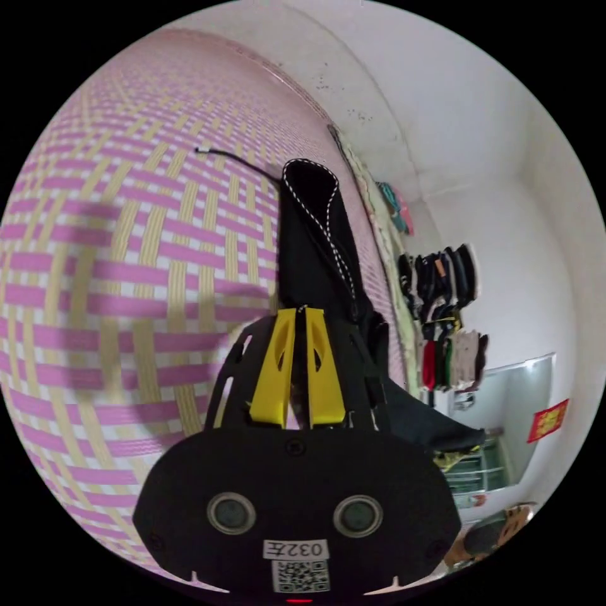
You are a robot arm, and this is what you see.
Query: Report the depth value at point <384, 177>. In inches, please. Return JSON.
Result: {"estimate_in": 49.6}
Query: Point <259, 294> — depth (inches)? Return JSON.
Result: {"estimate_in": 6.6}
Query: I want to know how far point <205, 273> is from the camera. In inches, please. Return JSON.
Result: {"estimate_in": 5.0}
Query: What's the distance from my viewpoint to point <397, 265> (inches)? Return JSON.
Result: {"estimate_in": 29.4}
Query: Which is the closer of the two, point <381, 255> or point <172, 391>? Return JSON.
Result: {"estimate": "point <172, 391>"}
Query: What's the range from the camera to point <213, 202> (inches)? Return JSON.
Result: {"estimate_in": 5.6}
